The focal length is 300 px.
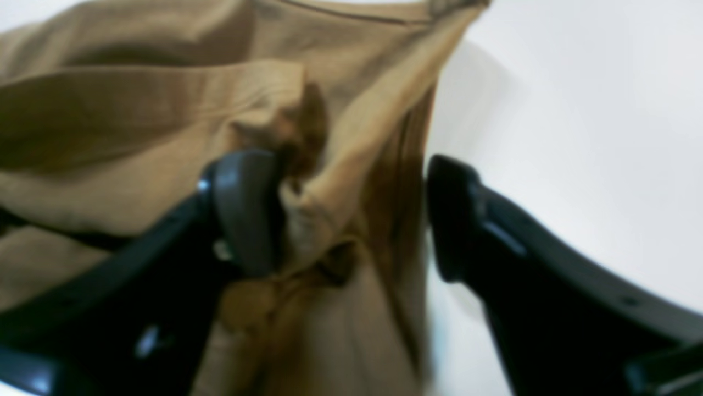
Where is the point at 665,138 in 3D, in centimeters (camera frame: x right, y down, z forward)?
(11.6, -2.2, 10.9)

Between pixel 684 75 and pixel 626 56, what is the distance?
24 millimetres

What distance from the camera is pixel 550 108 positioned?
110 millimetres

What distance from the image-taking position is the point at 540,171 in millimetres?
108

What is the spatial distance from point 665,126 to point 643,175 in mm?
21

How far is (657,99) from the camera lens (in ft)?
0.362

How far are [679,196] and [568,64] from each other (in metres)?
0.062

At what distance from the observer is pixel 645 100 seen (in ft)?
0.362

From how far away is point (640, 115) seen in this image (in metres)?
0.110

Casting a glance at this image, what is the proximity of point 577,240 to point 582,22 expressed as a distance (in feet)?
0.268

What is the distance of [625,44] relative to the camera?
0.112m

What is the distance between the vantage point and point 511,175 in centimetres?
10.8

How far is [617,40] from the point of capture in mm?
112

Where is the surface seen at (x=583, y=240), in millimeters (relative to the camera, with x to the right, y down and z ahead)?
(82, 15, 107)

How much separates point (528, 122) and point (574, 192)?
0.098 feet

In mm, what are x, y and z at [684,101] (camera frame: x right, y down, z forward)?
(125, -36, 111)

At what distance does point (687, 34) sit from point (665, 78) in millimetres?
22

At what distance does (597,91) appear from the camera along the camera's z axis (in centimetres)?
11.0
